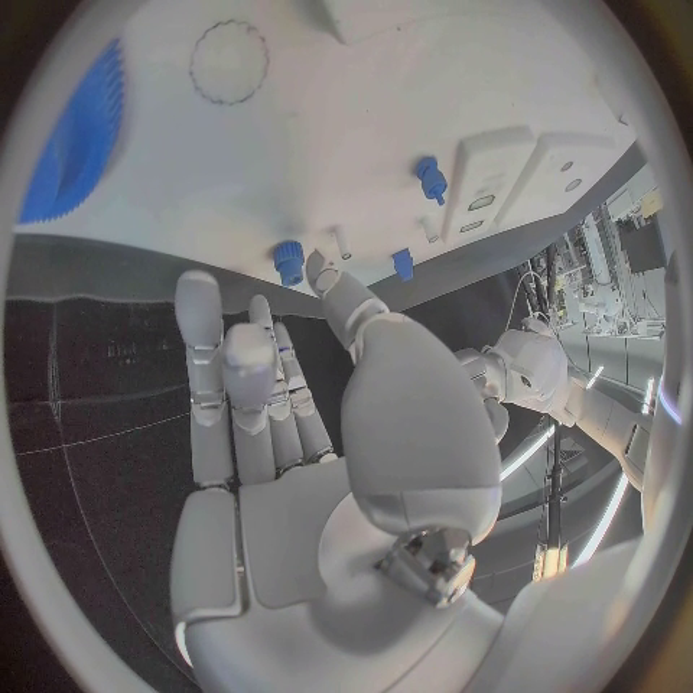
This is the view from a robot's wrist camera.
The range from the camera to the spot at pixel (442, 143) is seventy-one millimetres.
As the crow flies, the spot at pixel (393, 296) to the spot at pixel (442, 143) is three hundred thirty-six millimetres.
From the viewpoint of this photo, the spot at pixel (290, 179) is seventy-seven millimetres away.
